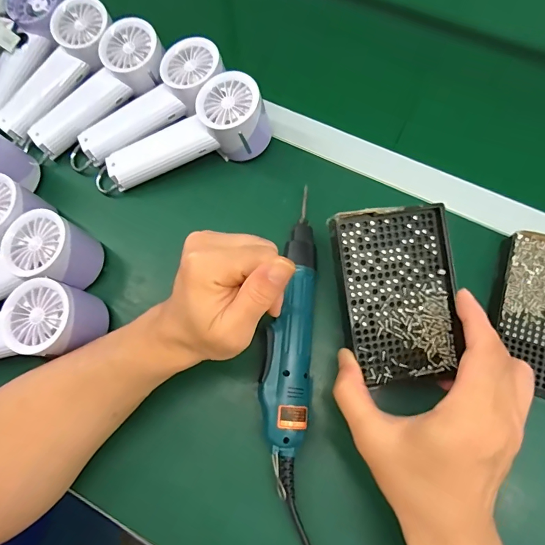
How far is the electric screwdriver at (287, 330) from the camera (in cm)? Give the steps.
Edges: (305, 186), (293, 498)
True size parallel to the image plane ≈ 28.2 cm
Size in pixels = √((305 − 293)² + (498 − 186)²) = 312 px
Focal length ≈ 400 px
Depth = focal length × true size ÷ size in pixels = 400 × 28.2 ÷ 312 = 36.2 cm
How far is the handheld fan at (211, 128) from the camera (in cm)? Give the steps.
Edges: (96, 178), (272, 133)
True size parallel to the image plane ≈ 19.0 cm
Size in pixels = √((272 − 96)² + (178 − 133)²) = 182 px
Depth = focal length × true size ÷ size in pixels = 400 × 19.0 ÷ 182 = 41.8 cm
